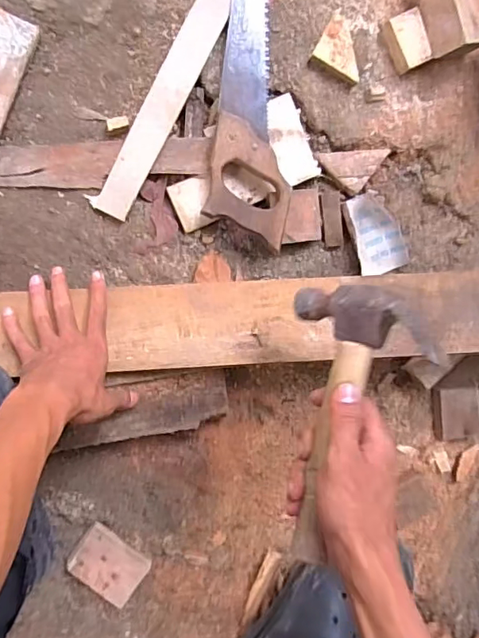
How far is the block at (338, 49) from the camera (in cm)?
58.6
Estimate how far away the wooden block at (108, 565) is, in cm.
58.0
